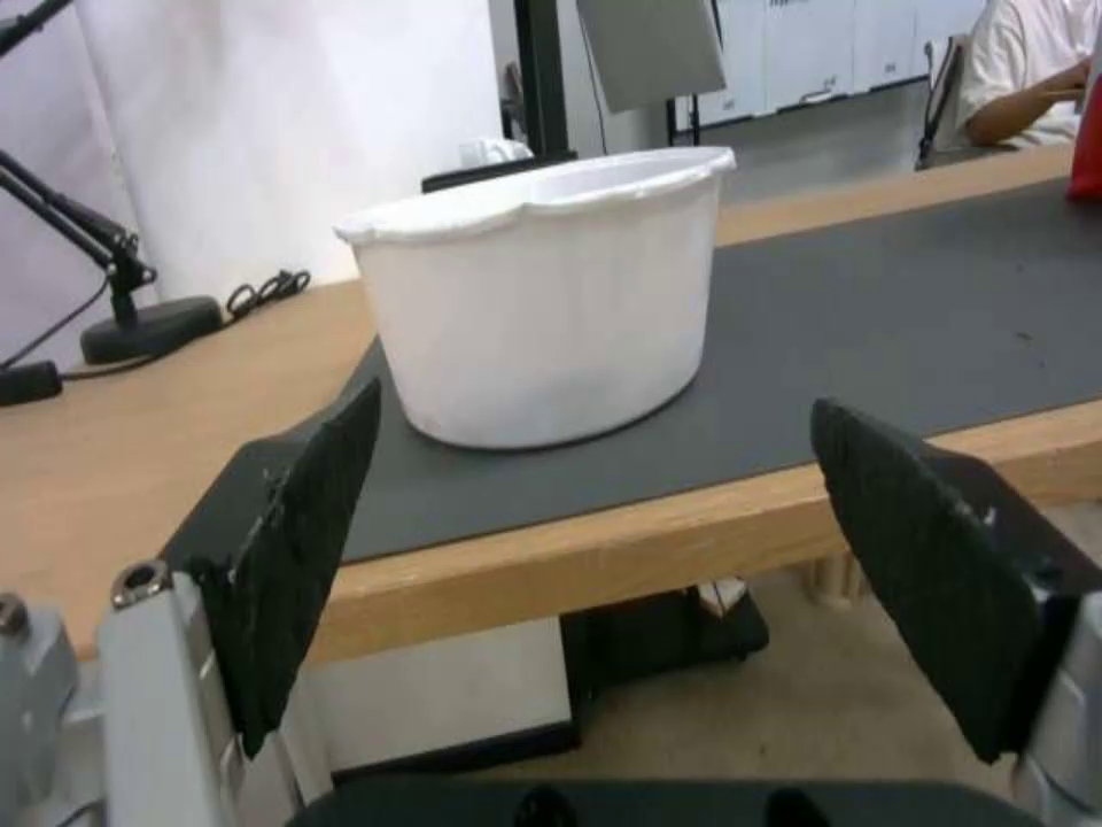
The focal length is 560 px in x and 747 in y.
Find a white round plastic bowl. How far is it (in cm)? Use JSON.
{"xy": [541, 294], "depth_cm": 27.3}
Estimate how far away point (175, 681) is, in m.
0.065
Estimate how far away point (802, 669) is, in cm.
118.5
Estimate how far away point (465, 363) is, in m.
0.289
